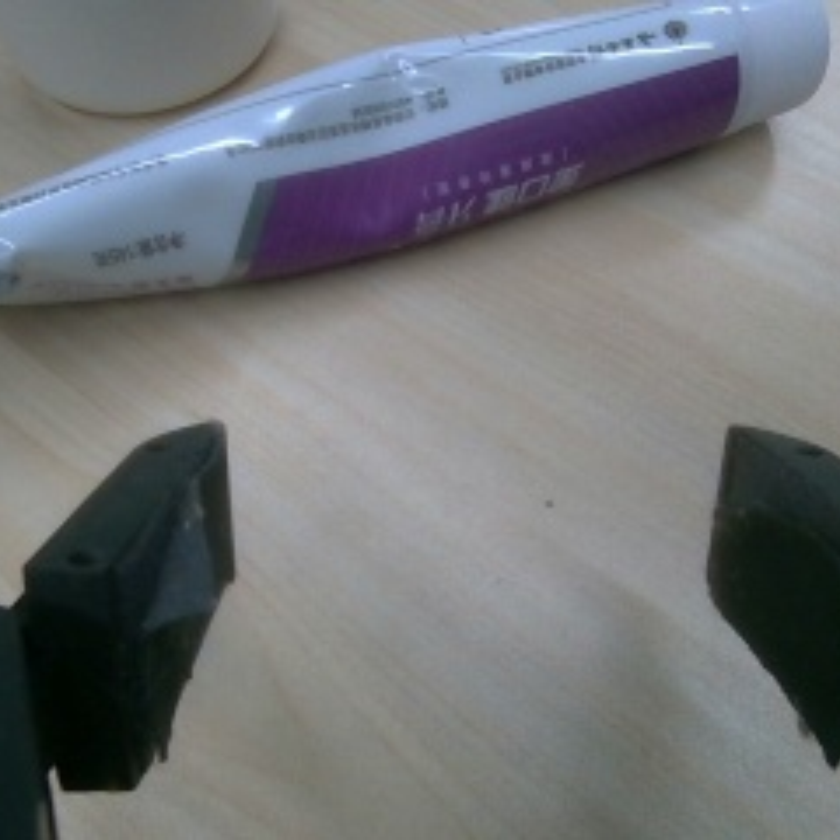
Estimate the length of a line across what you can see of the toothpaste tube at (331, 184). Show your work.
Real span ≈ 3.5 cm
Edge pixels: (298, 79), (354, 256)
Span in pixels = sqrt((354 - 298)^2 + (256 - 79)^2) = 186 px
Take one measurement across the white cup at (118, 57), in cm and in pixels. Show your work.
Real span ≈ 5.6 cm
Edge pixels: (15, 57), (253, 57)
Span in pixels = 253 - 15 = 238 px
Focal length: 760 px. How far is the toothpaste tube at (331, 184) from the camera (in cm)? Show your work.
Depth = focal length * real span / span in pixels = 760 * 3.5 / 186 = 14.3 cm
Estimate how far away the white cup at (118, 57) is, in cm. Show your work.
Depth = focal length * real span / span in pixels = 760 * 5.6 / 238 = 17.9 cm
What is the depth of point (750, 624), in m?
0.087
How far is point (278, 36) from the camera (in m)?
0.203
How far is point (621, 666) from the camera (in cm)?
12.2
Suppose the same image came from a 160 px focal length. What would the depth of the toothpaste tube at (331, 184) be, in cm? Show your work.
Depth = focal length * real span / span in pixels = 160 * 3.5 / 186 = 3.0 cm
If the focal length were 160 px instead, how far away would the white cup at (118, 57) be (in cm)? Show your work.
Depth = focal length * real span / span in pixels = 160 * 5.6 / 238 = 3.8 cm
